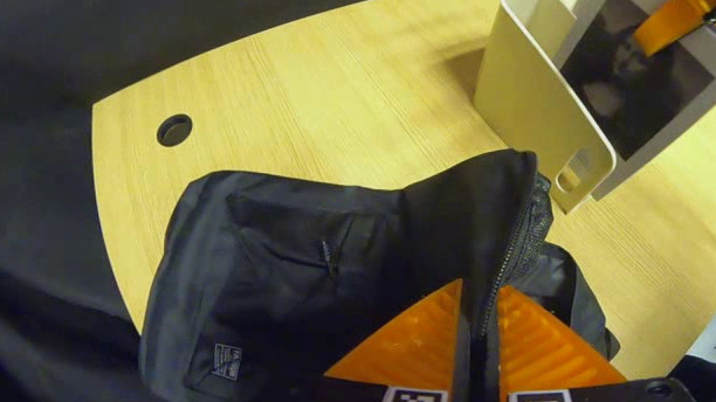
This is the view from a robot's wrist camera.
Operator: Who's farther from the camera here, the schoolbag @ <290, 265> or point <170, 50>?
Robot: Point <170, 50> is farther.
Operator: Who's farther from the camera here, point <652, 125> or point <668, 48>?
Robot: Point <652, 125> is farther.
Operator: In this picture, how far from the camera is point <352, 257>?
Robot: Around 33.8 cm.
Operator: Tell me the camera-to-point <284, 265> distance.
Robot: Around 33.5 cm.
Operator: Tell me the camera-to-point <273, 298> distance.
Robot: 32.0 cm or so.
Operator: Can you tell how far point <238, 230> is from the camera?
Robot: Somewhere near 34.8 cm.
